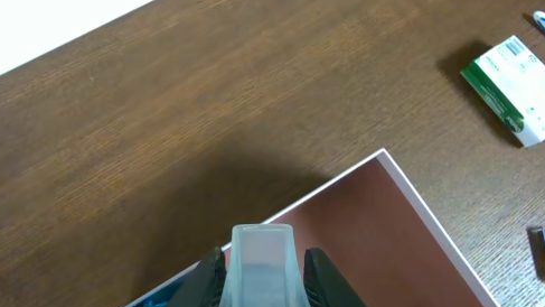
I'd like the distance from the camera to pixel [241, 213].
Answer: I'd say 28.5 centimeters.
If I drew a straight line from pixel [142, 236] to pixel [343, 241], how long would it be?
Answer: Around 15.2 centimeters, point to point.
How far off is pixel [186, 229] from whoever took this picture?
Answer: Maybe 27.8 centimeters.
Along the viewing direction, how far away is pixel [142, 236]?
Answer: It's about 27.4 centimeters away.
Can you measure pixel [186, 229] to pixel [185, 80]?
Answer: My estimate is 12.7 centimeters.
